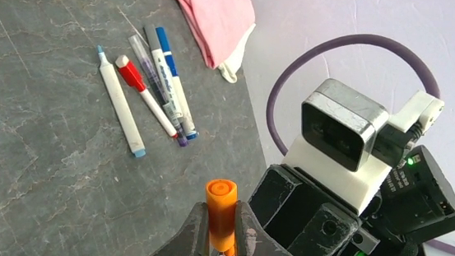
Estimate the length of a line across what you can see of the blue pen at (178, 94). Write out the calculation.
True size ≈ 14.3 cm
Opposite edges: (157, 27), (192, 138)
Size in pixels = √((192 - 157)² + (138 - 27)²) = 116 px
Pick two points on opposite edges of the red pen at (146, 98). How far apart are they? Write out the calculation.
True size ≈ 10.9 cm
Opposite edges: (118, 56), (172, 137)
Size in pixels = √((172 - 118)² + (137 - 56)²) = 97 px
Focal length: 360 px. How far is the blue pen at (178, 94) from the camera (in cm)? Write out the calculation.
Depth = focal length · true size / size in pixels = 360 · 14.3 / 116 = 44.4 cm
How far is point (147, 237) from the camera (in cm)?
34.8
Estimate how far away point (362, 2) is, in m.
0.690
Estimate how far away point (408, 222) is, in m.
0.258
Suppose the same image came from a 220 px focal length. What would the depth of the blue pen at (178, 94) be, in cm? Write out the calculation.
Depth = focal length · true size / size in pixels = 220 · 14.3 / 116 = 27.1 cm
